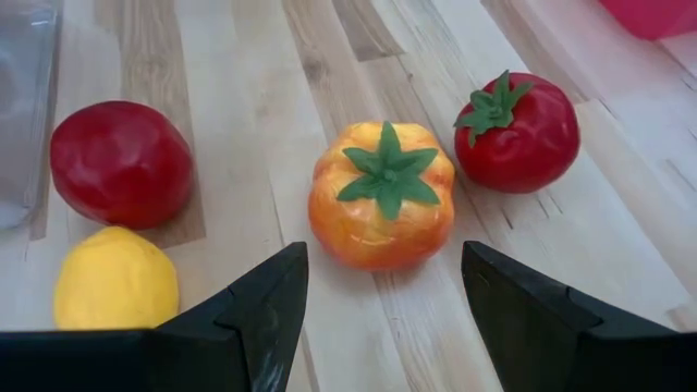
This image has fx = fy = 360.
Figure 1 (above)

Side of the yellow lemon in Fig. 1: left.
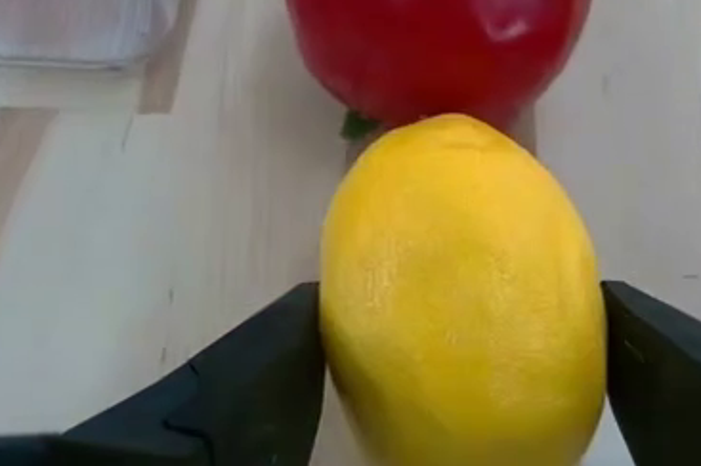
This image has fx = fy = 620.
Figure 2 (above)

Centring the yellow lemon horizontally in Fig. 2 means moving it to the left.
